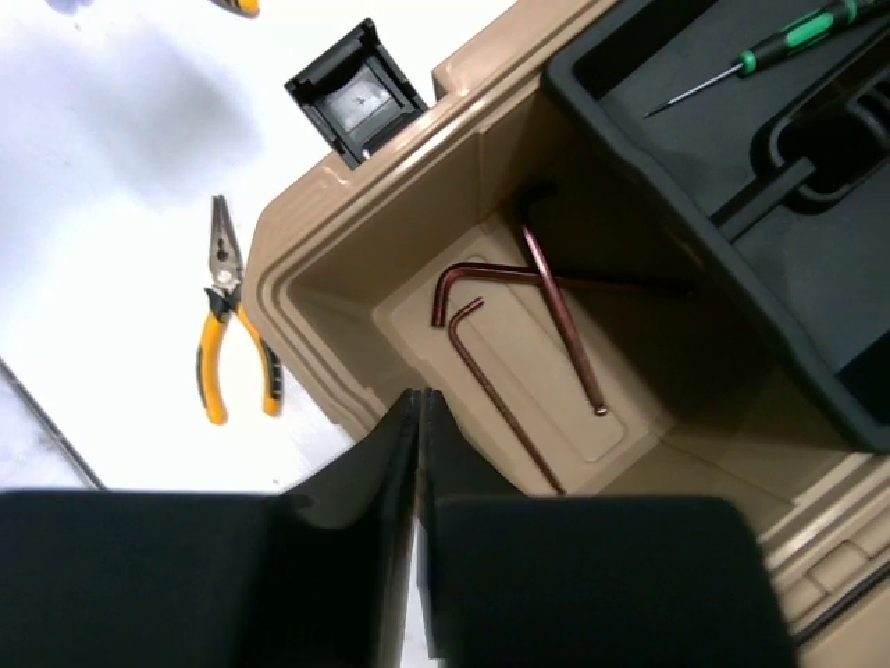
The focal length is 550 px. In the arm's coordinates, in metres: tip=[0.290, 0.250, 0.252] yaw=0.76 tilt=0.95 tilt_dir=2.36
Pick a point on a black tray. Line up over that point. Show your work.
Black tray: pixel (811, 272)
Going straight down, the gripper lands at: (454, 387)
Error right in the image ~ 0.173 m
Error up in the image ~ 0.058 m
Image right, in the arm's axes = (cos(yaw), sin(yaw)) = (cos(0.76), sin(0.76)) = (0.725, 0.689)
Image up, in the arm's axes = (-sin(yaw), cos(yaw)) = (-0.689, 0.725)
Move = error right * image right + error up * image up = 0.173 * (0.725, 0.689) + 0.058 * (-0.689, 0.725) = (0.085, 0.161) m
Goal = tip + move = (0.290, 0.250) + (0.085, 0.161) = (0.375, 0.411) m
Length of the move = sqrt(0.085**2 + 0.161**2) = 0.182 m
Lined up before the move (within 0.02 m)? 0.182 >= 0.02, so no
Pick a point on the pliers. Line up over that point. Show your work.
Pliers: pixel (227, 267)
Going straight down, the gripper lands at: (454, 387)
Error right in the image ~ -0.162 m
Error up in the image ~ 0.085 m
Image right, in the arm's axes = (cos(yaw), sin(yaw)) = (cos(0.76), sin(0.76)) = (0.725, 0.689)
Image up, in the arm's axes = (-sin(yaw), cos(yaw)) = (-0.689, 0.725)
Move = error right * image right + error up * image up = -0.162 * (0.725, 0.689) + 0.085 * (-0.689, 0.725) = (-0.176, -0.050) m
Goal = tip + move = (0.290, 0.250) + (-0.176, -0.050) = (0.114, 0.200) m
Length of the move = sqrt((-0.176)**2 + (-0.050)**2) = 0.183 m
Lined up before the move (within 0.02 m)? 0.183 >= 0.02, so no
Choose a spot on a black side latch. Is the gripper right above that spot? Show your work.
Black side latch: pixel (353, 93)
Going straight down, the gripper lands at: (454, 387)
Error right in the image ~ -0.043 m
Error up in the image ~ 0.143 m
Image right, in the arm's axes = (cos(yaw), sin(yaw)) = (cos(0.76), sin(0.76)) = (0.725, 0.689)
Image up, in the arm's axes = (-sin(yaw), cos(yaw)) = (-0.689, 0.725)
Move = error right * image right + error up * image up = -0.043 * (0.725, 0.689) + 0.143 * (-0.689, 0.725) = (-0.130, 0.074) m
Goal = tip + move = (0.290, 0.250) + (-0.130, 0.074) = (0.160, 0.324) m
Length of the move = sqrt((-0.130)**2 + 0.074**2) = 0.150 m
Lined up (within 0.02 m)? 0.150 >= 0.02, so no
